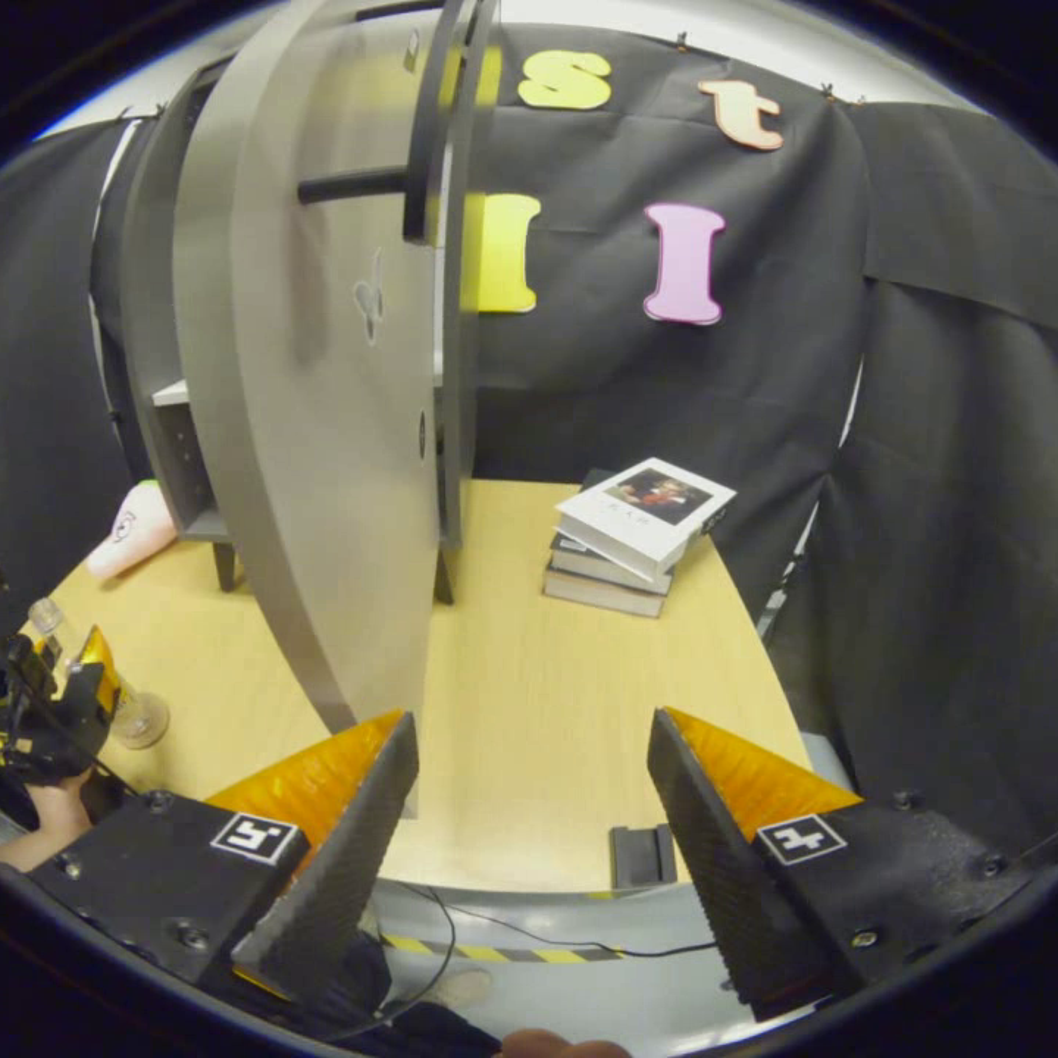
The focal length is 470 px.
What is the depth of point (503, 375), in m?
0.814
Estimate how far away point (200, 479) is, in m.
0.429
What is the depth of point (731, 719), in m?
0.445
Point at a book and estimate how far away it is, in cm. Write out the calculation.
Location: (567, 585)
Edges: (543, 579), (660, 609)
Size in pixels = sqrt((660 - 543)**2 + (609 - 579)**2) = 121 px
Physical size ~ 15.7 cm
Distance from the camera = focal length * physical size / size in pixels = 470 * 15.7 / 121 = 61.0 cm
